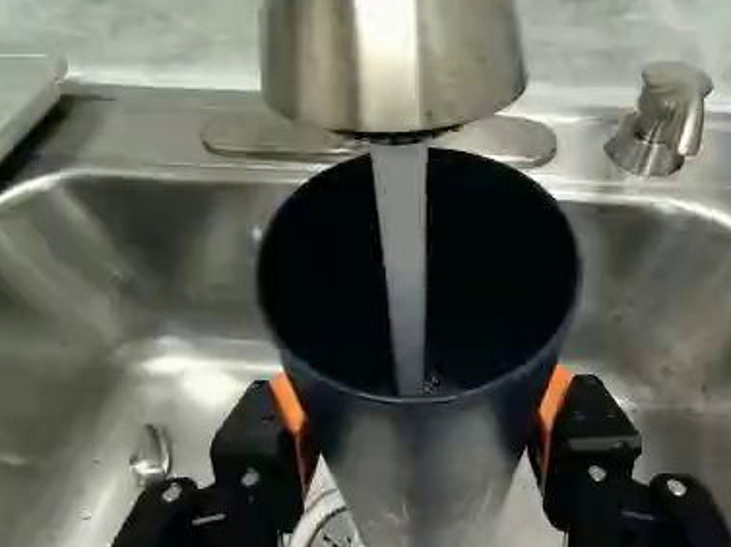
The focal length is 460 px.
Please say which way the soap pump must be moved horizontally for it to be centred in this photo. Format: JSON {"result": "left"}
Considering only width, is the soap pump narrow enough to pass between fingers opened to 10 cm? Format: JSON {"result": true}
